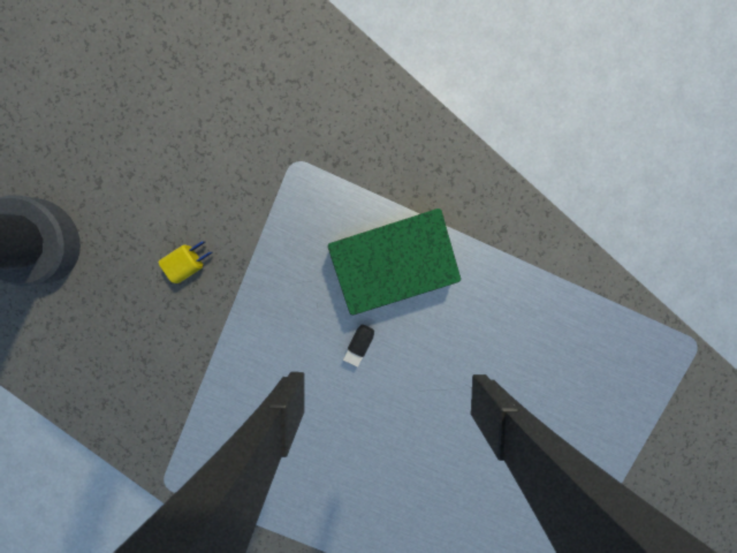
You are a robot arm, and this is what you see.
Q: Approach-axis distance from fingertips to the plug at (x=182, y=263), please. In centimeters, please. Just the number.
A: 19.9
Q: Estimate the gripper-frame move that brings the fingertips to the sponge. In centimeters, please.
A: right: 1.7, up: 4.0, forward: 18.7
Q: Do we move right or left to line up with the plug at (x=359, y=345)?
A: left
